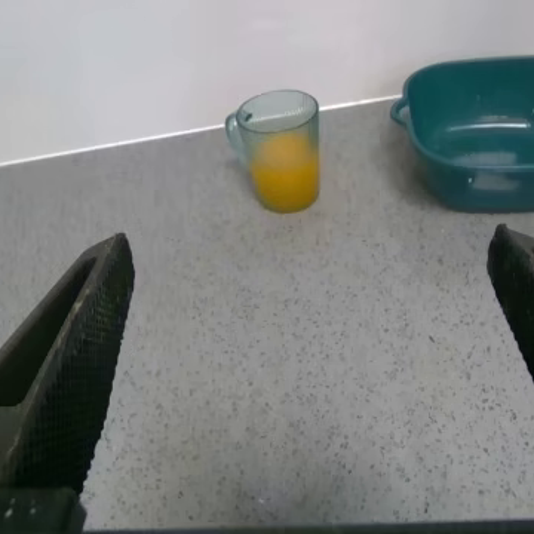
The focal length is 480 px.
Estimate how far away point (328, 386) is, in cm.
38.5
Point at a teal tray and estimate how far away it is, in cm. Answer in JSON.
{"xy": [519, 132], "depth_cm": 56.6}
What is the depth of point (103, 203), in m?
0.598
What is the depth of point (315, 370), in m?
0.396
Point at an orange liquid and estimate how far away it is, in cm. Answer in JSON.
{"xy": [285, 175], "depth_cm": 49.5}
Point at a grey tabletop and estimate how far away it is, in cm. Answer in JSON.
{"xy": [300, 327], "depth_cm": 42.8}
